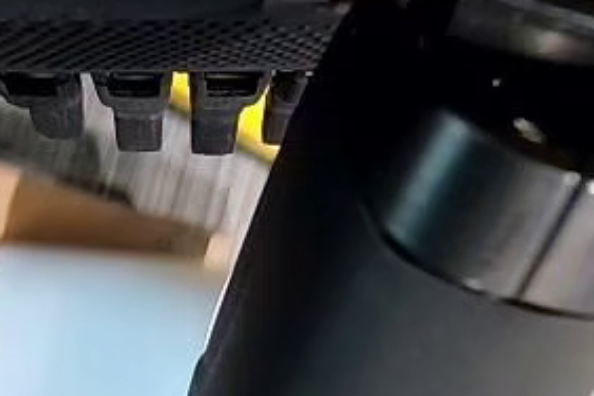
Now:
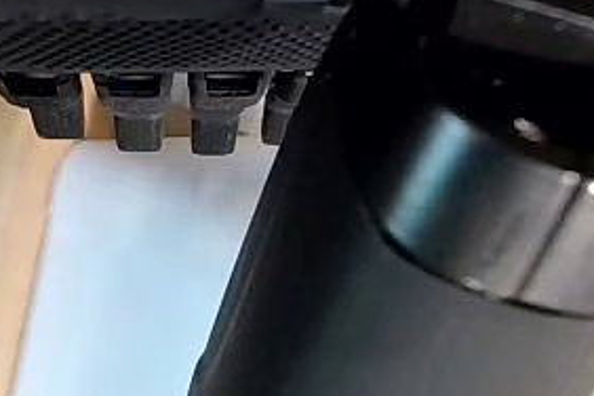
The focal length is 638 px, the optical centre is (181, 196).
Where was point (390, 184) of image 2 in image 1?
on the gripper
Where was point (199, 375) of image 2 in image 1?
on the gripper
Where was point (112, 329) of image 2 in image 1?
out of view
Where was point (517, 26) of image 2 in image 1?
on the gripper
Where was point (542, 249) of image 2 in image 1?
on the gripper
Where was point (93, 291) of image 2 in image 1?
out of view
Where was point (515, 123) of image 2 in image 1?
on the gripper
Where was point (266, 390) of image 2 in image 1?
on the gripper
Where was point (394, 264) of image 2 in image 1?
on the gripper
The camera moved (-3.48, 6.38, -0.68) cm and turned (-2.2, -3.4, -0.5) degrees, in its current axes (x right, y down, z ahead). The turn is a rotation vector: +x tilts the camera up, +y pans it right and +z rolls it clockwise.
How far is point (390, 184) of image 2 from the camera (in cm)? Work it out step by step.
Same point in image 1: it moves with the camera, so can't triangulate
Depth by eye ≈ 7.1 cm
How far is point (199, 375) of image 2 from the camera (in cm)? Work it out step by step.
Same point in image 1: it moves with the camera, so can't triangulate
Depth by eye ≈ 11.1 cm
